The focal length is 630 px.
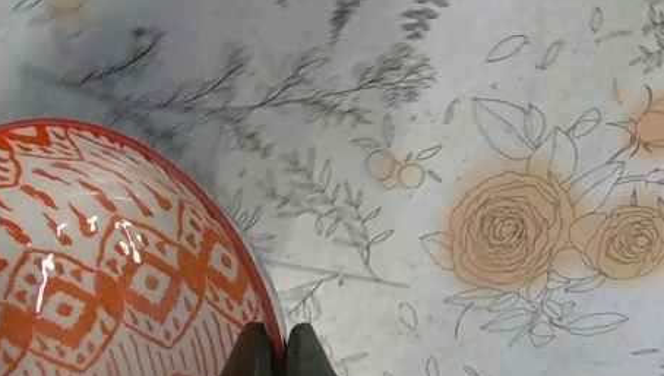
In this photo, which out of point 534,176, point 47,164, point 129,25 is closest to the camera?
point 47,164

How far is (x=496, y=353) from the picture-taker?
22.4 cm

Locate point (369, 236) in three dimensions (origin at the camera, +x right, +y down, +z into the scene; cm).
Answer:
(1.2, 1.6, 20.9)

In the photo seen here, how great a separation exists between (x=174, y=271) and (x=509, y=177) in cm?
11.1

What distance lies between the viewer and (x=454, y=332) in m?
0.22

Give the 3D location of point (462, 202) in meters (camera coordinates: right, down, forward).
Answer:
(0.042, 0.005, 0.208)

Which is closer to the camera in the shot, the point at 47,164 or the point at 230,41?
the point at 47,164

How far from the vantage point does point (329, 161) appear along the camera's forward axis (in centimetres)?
20.1

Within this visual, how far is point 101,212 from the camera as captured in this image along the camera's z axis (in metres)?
0.15

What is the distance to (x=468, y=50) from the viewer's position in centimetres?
19.5

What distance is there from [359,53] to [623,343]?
138mm

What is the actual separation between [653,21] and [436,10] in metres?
0.06

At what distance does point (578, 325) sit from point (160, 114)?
15.8 centimetres

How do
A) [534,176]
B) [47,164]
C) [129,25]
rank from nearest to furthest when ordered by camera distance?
1. [47,164]
2. [129,25]
3. [534,176]

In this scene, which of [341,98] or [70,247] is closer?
[70,247]

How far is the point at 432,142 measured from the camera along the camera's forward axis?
0.661 ft

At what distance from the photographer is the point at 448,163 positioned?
0.20m

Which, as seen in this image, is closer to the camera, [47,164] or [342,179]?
[47,164]

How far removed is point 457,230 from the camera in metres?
0.21

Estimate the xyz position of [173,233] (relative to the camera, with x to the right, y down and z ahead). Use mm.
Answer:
(-38, 11, 149)

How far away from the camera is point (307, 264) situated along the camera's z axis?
210 mm

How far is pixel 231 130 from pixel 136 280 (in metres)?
0.06

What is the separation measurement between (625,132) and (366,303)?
9.7 centimetres
